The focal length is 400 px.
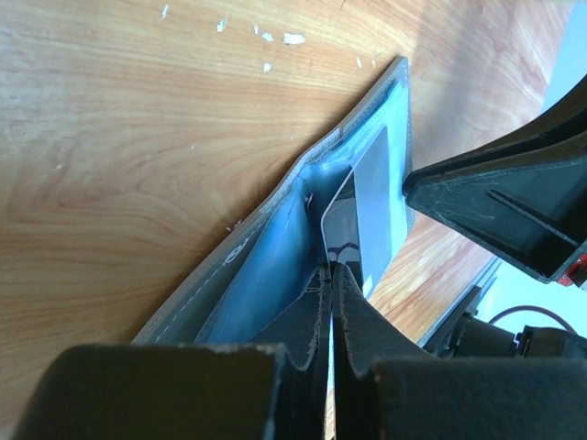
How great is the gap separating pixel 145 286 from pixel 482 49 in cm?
25.7

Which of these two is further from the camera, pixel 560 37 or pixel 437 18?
pixel 560 37

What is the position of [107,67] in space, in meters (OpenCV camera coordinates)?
(-0.035, -0.029, 0.078)

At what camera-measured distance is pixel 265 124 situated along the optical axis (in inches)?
4.53

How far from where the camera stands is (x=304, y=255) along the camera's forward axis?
0.453 ft

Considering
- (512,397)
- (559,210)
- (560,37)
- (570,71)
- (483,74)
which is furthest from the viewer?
(570,71)

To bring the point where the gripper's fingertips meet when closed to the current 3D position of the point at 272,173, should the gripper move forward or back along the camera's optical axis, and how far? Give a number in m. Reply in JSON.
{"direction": "back", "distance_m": 0.025}

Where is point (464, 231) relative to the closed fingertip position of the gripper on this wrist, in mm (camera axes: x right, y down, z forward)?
(68, -13, 34)

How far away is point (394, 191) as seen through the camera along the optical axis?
18.3 cm

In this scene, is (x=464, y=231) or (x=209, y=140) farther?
(x=464, y=231)

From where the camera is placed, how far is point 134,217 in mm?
92

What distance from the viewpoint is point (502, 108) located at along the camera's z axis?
34.3cm

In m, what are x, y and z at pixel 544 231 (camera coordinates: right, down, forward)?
(0.121, 0.006, 0.180)

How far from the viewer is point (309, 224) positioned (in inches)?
5.46

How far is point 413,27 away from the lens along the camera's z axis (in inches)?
6.59

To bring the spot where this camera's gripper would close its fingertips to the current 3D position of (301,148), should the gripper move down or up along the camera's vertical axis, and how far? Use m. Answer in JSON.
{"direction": "up", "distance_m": 0.043}

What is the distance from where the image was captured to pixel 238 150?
11.0 cm

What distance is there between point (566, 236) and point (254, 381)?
189mm

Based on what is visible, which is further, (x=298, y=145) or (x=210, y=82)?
(x=298, y=145)

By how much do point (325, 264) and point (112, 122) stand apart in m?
0.082

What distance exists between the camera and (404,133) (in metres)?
0.179

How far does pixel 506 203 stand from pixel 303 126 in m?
0.107

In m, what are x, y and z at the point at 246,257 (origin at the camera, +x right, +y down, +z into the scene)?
(-0.014, 0.011, 0.119)

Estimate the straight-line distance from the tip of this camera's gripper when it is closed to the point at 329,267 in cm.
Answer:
1.1

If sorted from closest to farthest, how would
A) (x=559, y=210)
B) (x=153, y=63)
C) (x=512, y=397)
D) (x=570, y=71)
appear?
(x=512, y=397) → (x=153, y=63) → (x=559, y=210) → (x=570, y=71)

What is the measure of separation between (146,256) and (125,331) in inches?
0.75

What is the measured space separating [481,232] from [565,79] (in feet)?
1.812
